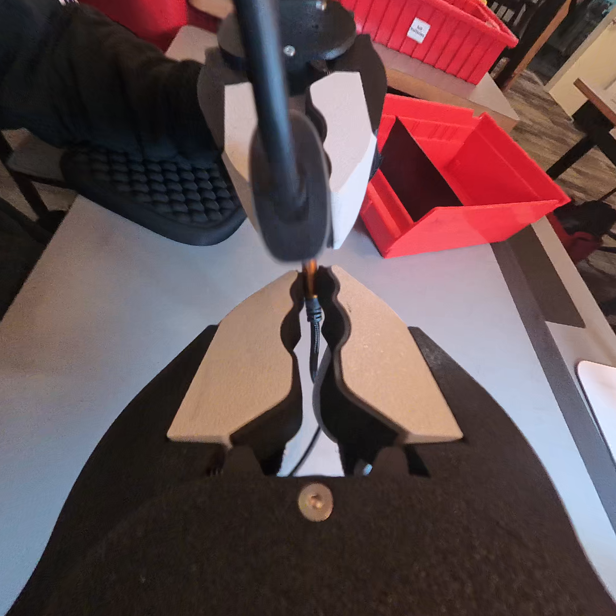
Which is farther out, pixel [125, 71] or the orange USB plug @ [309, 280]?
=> pixel [125, 71]
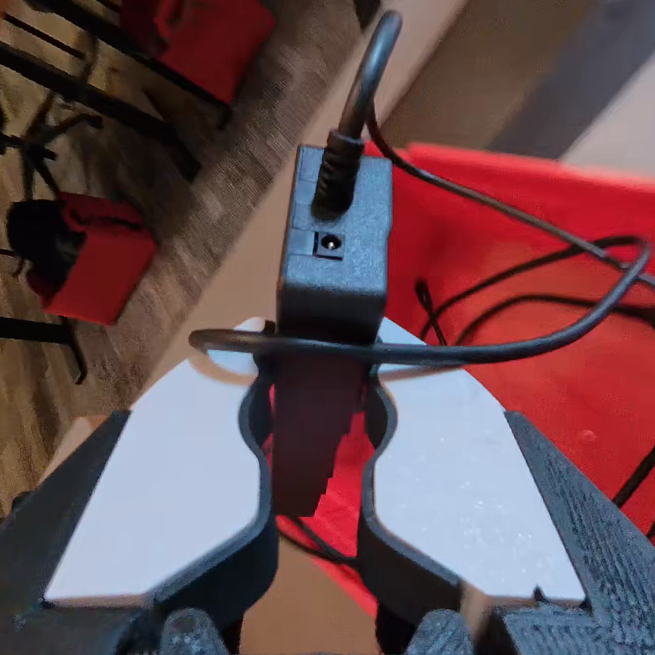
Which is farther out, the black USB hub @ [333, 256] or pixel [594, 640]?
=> black USB hub @ [333, 256]
